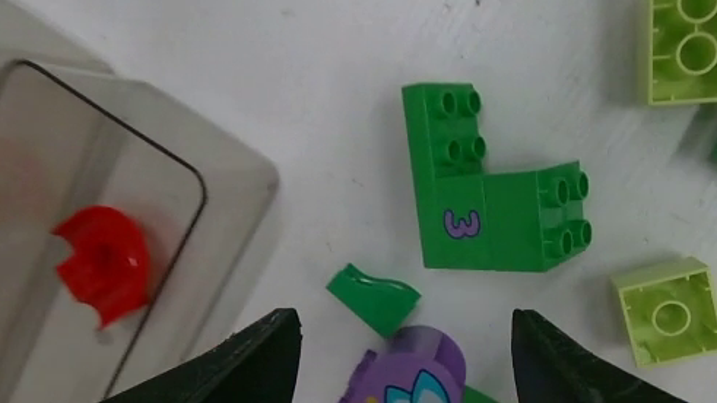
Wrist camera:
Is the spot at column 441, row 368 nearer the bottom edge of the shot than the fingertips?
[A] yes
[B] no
A
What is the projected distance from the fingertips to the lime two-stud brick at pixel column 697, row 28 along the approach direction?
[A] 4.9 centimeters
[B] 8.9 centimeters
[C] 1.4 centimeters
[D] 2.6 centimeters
B
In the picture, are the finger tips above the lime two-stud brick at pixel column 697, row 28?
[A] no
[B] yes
A
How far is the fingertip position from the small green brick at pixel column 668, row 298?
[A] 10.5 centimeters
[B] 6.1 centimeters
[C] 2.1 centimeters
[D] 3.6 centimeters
A
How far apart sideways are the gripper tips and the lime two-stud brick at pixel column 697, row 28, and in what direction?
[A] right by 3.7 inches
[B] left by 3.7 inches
A
